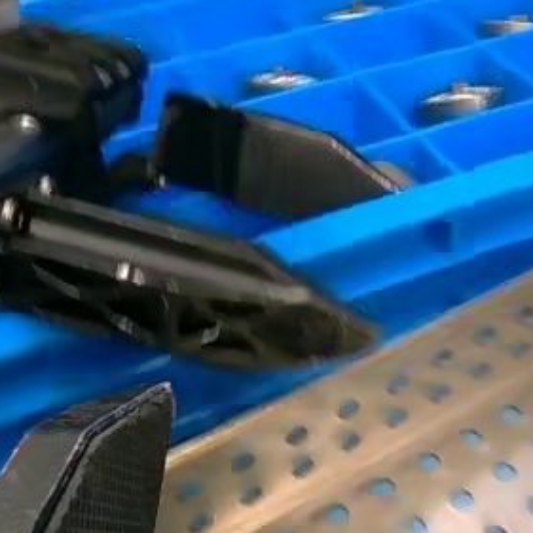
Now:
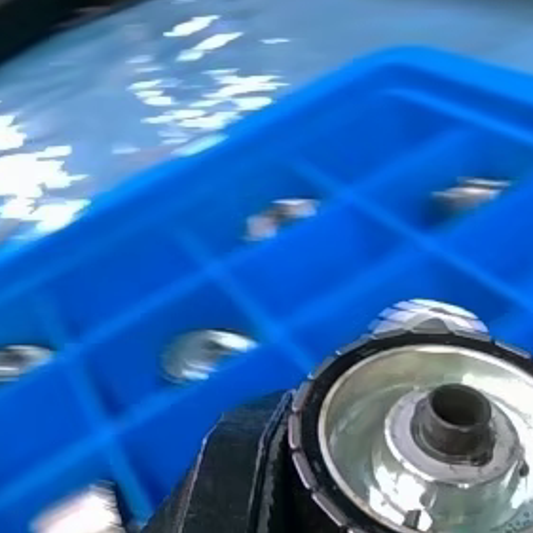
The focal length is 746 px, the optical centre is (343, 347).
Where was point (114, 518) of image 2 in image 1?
hidden
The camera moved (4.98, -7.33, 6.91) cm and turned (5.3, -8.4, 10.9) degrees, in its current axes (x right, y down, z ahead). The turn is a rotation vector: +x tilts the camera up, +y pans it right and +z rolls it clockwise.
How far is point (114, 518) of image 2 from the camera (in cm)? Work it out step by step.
In image 1: hidden, so can't triangulate
Estimated depth ≈ 17.7 cm
